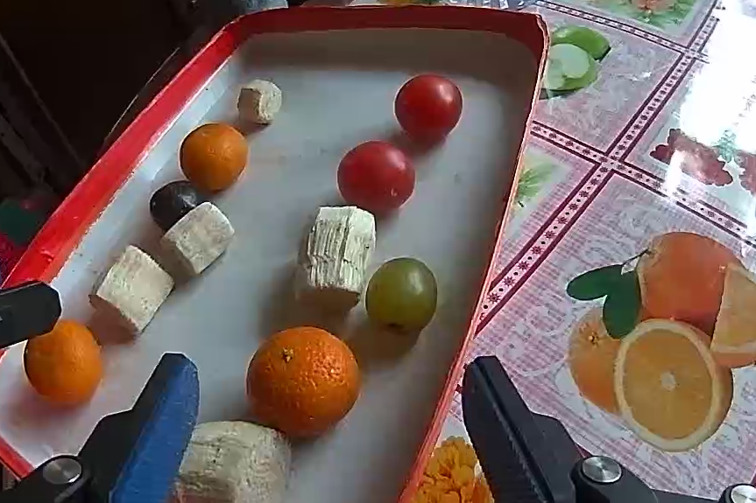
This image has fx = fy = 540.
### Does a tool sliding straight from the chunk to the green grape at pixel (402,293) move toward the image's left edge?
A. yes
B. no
B

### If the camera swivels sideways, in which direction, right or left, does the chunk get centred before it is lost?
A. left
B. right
A

